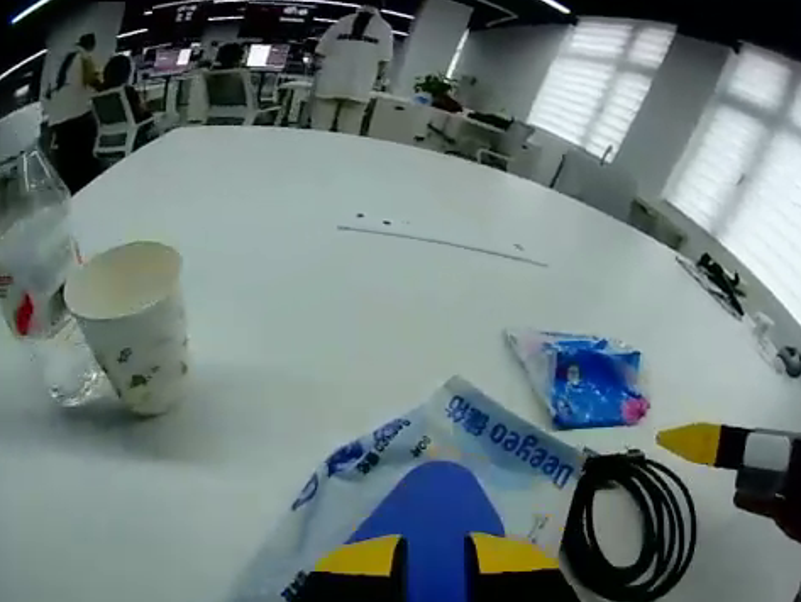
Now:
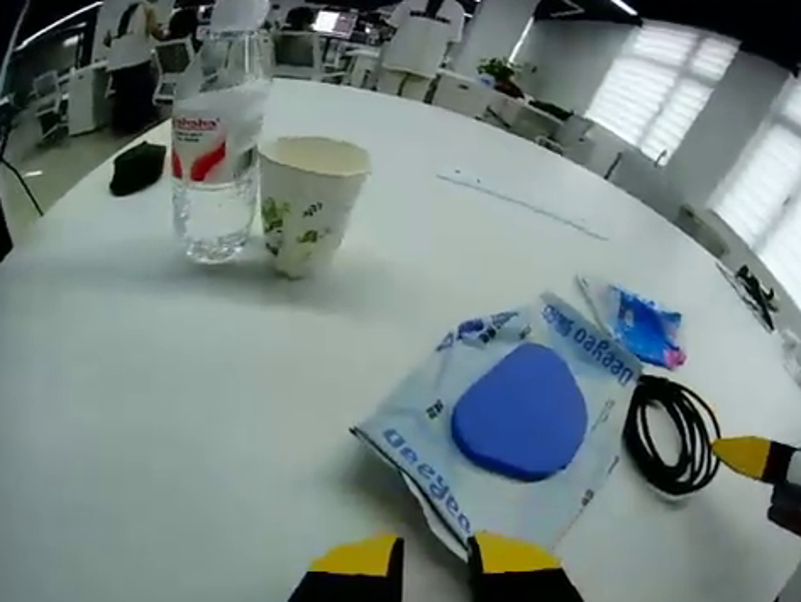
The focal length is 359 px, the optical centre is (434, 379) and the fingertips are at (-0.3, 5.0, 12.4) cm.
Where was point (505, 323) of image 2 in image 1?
[392, 439]
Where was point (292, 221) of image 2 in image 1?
[113, 368]
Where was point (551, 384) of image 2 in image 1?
[455, 517]
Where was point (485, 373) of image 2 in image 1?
[366, 518]
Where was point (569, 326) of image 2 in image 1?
[484, 423]
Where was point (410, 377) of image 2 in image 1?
[261, 552]
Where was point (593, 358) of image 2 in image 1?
[518, 459]
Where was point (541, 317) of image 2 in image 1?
[444, 418]
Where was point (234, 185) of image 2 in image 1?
[58, 331]
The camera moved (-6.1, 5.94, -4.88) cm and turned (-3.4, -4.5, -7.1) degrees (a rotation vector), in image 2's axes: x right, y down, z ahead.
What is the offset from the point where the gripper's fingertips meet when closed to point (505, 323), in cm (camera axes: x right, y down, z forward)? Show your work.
Same point in image 1: (392, 439)
Lens distortion: small
Without the rotation = (392, 439) rotated by (3.4, 4.5, 7.1) degrees = (415, 413)
Parallax in x = 415 - 505 = -90 px
Pixels from centre = 415 - 434 = -19 px
Depth = (focal length * move right - pixels from centre * move ahead) / parallax = (359 * (-6.1) - (-19) * (-4.88)) / (-90) = (-2189.9 - 92.72) / (-90) = -2282.62 / (-90) = 25.4 cm
Right of the camera = (x - centre x) * depth / focal length = (505 - 434) * 25.4 / 359 = 5.0 cm
Down from the camera = (y - centre y) * depth / focal length = (323 - 379) * 25.4 / 359 = -4.0 cm
Offset = (right, down, depth) - fingertips = (5.0, -4.0, 25.4) - (-0.3, 5.0, 12.4) = (5.3, -9.0, 13.0) cm
Would the fingertips close on that exact spot? no
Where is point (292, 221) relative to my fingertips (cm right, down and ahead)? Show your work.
Same point in image 1: (113, 368)
Lens distortion: too large to triangulate
Depth ≈ 18.0 cm
Right of the camera ≈ -8.2 cm
Down from the camera ≈ -9.0 cm
Offset = (right, down, depth) - fingertips = (-8.2, -9.0, 18.0) - (-0.3, 5.0, 12.4) = (-7.9, -14.0, 5.6) cm
Would the fingertips close on that exact spot? no
